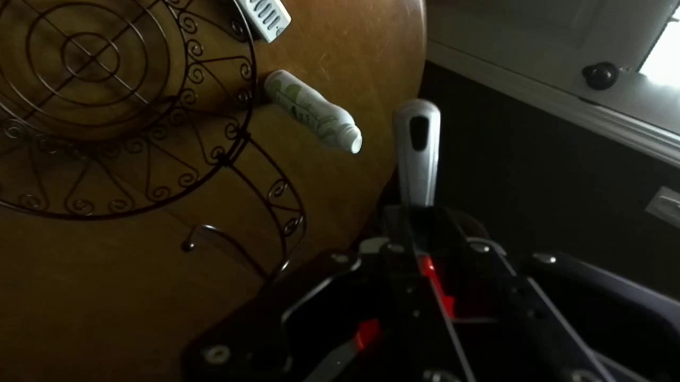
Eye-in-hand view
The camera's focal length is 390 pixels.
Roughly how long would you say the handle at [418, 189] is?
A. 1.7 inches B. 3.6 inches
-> A
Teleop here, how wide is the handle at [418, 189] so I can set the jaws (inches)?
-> 0.7 inches
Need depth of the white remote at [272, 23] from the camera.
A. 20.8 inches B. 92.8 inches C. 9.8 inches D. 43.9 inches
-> A
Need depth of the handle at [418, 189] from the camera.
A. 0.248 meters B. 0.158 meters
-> B
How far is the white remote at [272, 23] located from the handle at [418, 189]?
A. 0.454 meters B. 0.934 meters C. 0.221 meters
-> A
